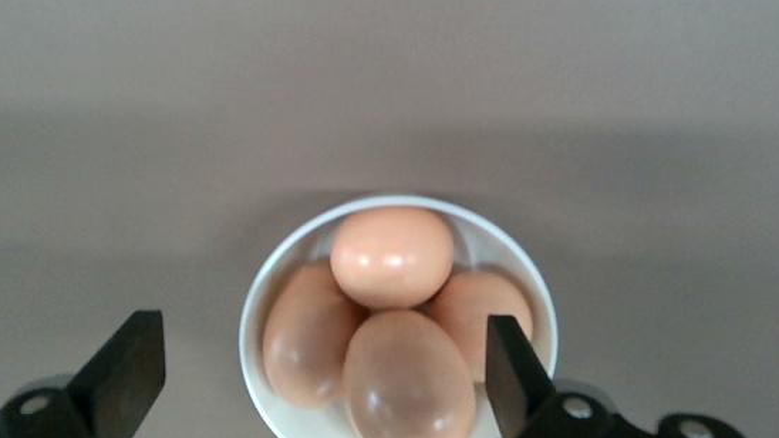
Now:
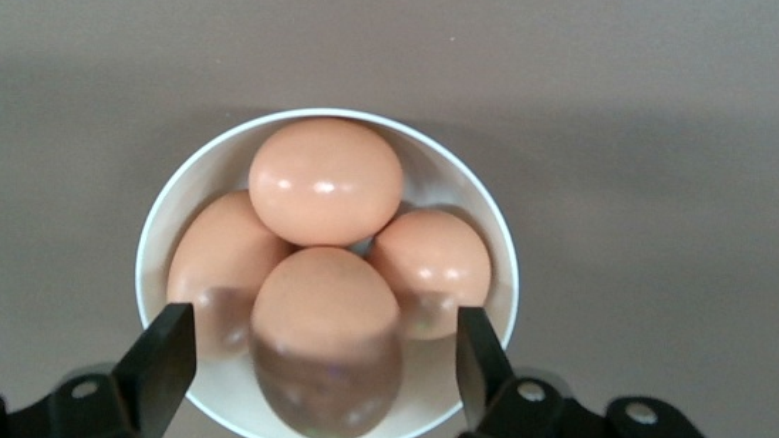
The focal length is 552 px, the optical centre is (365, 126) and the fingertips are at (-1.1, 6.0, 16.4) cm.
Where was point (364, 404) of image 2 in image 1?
out of view
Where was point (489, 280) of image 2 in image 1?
[532, 328]
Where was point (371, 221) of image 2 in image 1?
[432, 284]
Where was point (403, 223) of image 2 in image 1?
[456, 284]
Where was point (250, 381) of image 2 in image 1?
[342, 425]
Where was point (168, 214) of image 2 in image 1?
[262, 287]
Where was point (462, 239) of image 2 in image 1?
[508, 296]
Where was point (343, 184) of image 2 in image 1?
[408, 257]
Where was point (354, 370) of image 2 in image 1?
[434, 411]
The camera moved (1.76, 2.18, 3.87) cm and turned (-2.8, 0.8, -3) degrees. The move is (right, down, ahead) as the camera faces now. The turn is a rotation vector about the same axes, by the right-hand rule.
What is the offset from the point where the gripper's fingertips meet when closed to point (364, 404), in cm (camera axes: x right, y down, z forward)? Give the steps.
Match in image 1: out of view, so can't triangulate
Estimated depth ~ 14.9 cm
Right of the camera = (x - centre x) * depth / focal length = (364 - 365) * 14.9 / 552 = 0.0 cm
Down from the camera = (y - centre y) * depth / focal length = (404 - 126) * 14.9 / 552 = 7.5 cm
Offset = (right, down, depth) - fingertips = (0.0, 7.5, 14.9) - (-1.1, 6.0, 16.4) = (1.1, 1.5, -1.5) cm
Between the fingers? maybe
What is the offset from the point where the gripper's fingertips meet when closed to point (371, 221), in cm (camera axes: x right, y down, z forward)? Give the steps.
Match in image 1: (432, 284)
Lens distortion: small
Without the rotation = (432, 284) rotated by (2.8, -0.8, 3) degrees = (416, 258)
Shift in x = 416 - 371 = 45 px
Pixels from centre = 416 - 365 = 51 px
Depth = (focal length * move right - pixels from centre * move ahead) / shift = (552 * 1.76 - 51 * 3.87) / 45 = (971.52 - 197.37) / 45 = 774.15 / 45 = 17.2 cm
Right of the camera = (x - centre x) * depth / focal length = (371 - 365) * 17.2 / 552 = 0.2 cm
Down from the camera = (y - centre y) * depth / focal length = (221 - 126) * 17.2 / 552 = 3.0 cm
Offset = (right, down, depth) - fingertips = (0.2, 3.0, 17.2) - (-1.1, 6.0, 16.4) = (1.3, -3.0, 0.8) cm
Between the fingers? no
